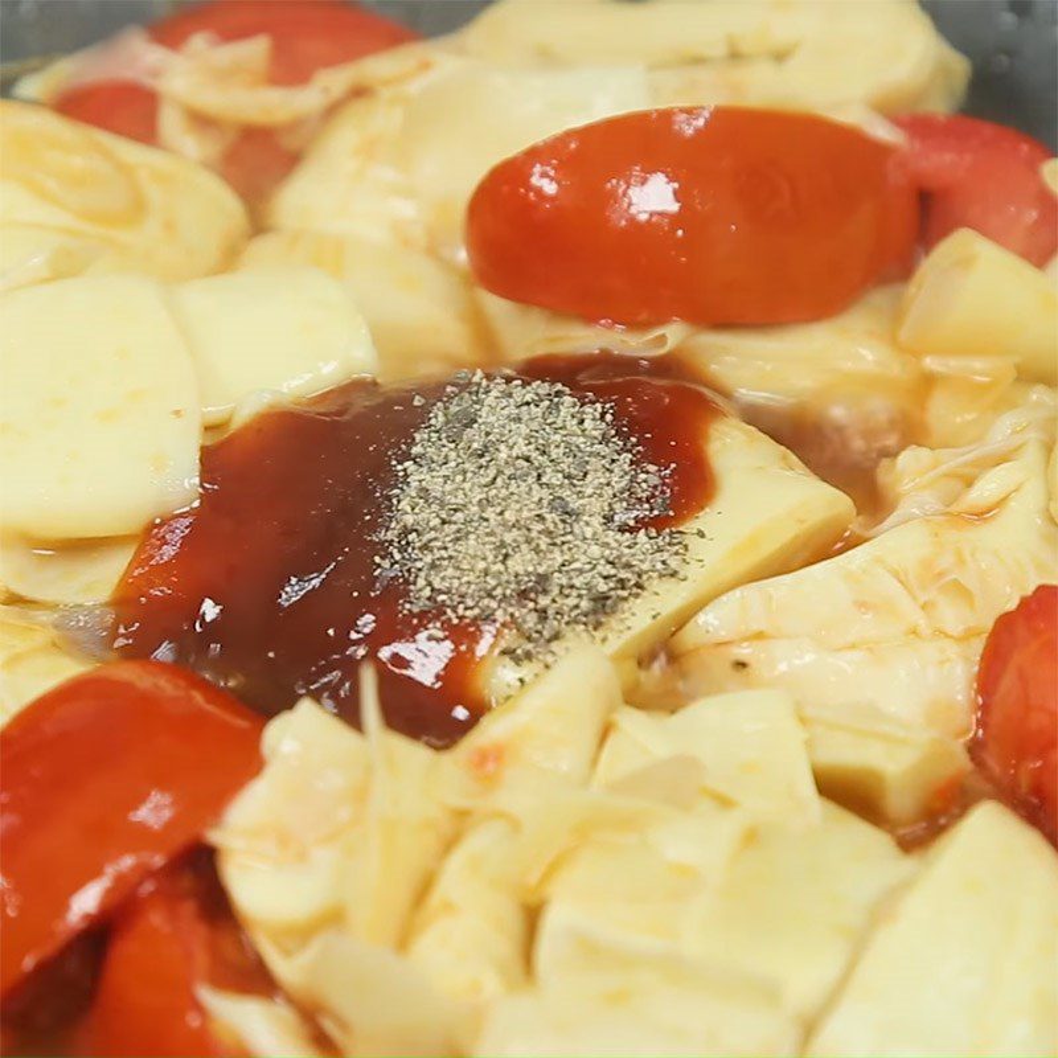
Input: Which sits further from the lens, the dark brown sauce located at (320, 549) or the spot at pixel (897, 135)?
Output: spot at pixel (897, 135)
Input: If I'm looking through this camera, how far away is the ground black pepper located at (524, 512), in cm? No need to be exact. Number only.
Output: 22
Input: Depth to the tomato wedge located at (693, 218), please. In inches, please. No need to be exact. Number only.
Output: 10
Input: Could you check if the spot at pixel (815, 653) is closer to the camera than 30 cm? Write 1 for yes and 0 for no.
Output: 1
